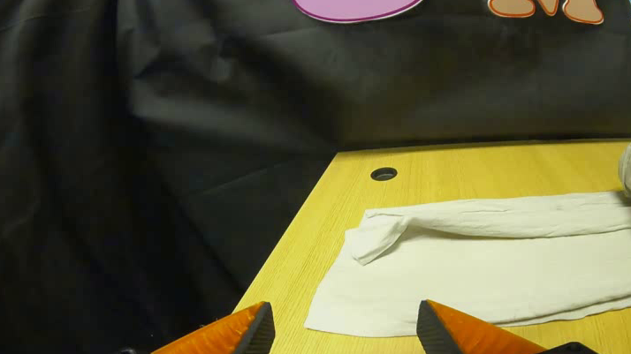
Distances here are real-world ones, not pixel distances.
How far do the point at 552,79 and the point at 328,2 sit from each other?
1.624ft

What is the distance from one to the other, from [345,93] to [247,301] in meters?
0.472

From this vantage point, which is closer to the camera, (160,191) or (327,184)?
(327,184)

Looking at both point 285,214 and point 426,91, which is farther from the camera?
point 285,214

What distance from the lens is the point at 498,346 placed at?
74 mm

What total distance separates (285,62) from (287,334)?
21.30 inches

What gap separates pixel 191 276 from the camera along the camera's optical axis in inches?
34.06

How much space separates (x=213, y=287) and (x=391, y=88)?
915 millimetres

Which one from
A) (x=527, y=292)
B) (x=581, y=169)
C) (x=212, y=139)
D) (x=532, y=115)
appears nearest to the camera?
(x=527, y=292)

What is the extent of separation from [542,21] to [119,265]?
1.211 meters

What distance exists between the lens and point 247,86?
1.968 ft

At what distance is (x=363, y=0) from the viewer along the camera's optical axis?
424mm

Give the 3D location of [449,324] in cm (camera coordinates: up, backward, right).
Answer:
(-7.5, -10.0, 5.8)

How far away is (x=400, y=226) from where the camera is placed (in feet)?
1.144

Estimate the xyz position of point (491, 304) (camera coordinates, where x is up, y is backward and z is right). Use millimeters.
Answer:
(-138, -205, 165)

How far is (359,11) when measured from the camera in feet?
1.443

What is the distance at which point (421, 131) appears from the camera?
579 millimetres

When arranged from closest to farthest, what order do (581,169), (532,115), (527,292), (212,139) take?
(527,292)
(581,169)
(532,115)
(212,139)

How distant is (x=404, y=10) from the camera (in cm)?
41.9

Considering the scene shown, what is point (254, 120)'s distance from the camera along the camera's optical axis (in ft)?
2.122

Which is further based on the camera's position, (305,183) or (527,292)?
(305,183)

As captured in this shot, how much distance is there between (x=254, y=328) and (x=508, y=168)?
547mm

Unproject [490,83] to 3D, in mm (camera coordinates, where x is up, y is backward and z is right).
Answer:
(223, -465, 350)
